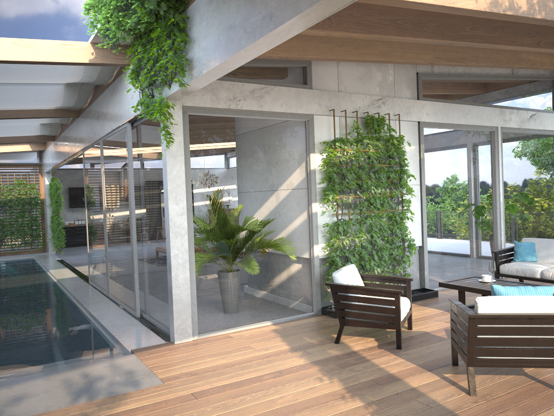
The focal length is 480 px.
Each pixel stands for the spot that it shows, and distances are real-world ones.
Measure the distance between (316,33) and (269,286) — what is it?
119 inches

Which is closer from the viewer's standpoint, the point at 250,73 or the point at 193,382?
the point at 193,382

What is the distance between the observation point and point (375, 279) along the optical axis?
18.6 feet

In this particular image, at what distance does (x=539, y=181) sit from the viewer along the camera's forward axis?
9.08m

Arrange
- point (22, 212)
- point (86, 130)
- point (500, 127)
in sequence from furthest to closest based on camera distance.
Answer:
point (22, 212) → point (86, 130) → point (500, 127)

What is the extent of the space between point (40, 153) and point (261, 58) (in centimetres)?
1388

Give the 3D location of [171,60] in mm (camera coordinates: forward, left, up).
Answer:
(4529, 993, 1387)

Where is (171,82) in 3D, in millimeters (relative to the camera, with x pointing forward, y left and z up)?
(4515, 990, 1179)

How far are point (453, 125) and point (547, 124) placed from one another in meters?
2.70

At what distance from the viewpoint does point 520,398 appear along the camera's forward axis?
11.8 feet

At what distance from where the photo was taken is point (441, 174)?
25.2ft

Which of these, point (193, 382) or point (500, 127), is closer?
point (193, 382)

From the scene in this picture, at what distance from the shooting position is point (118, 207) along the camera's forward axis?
7345 mm

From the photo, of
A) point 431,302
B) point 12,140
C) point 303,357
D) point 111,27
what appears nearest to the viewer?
point 303,357

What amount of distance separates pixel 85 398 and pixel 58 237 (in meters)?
12.3

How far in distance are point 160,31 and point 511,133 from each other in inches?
263

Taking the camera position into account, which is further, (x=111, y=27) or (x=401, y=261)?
(x=401, y=261)

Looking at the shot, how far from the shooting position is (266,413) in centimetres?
353

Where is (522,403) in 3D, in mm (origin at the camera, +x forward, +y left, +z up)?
(3525, -1803, -1433)

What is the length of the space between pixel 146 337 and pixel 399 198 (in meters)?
3.96

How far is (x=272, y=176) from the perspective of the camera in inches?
238

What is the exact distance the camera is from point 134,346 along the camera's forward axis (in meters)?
5.39

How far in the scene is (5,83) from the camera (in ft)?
25.0
